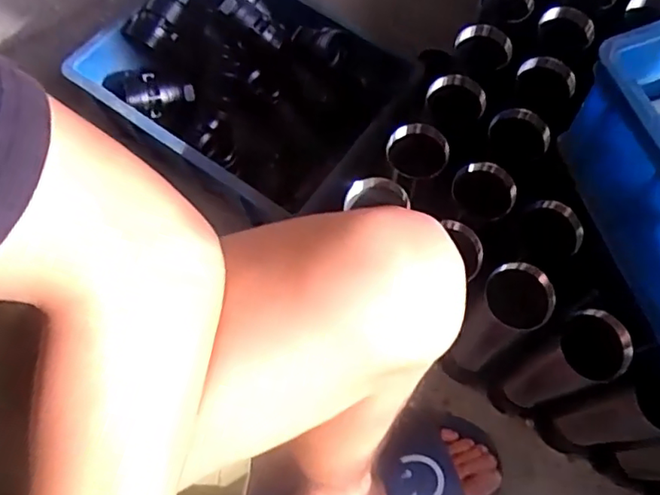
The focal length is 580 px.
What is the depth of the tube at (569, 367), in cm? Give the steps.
Endpoints: (502, 412), (610, 314)
Actual span ≈ 15.9 cm
Apparent span = √((610 − 502)² + (412 − 314)²) = 146 px
Distance from the camera = focal length × actual span ÷ apparent span = 580 × 15.9 ÷ 146 = 63.2 cm
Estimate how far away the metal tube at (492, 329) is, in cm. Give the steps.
Endpoints: (441, 363), (548, 278)
Actual span ≈ 15.2 cm
Apparent span = √((548 − 441)² + (363 − 278)²) = 137 px
Distance from the camera = focal length × actual span ÷ apparent span = 580 × 15.2 ÷ 137 = 64.4 cm
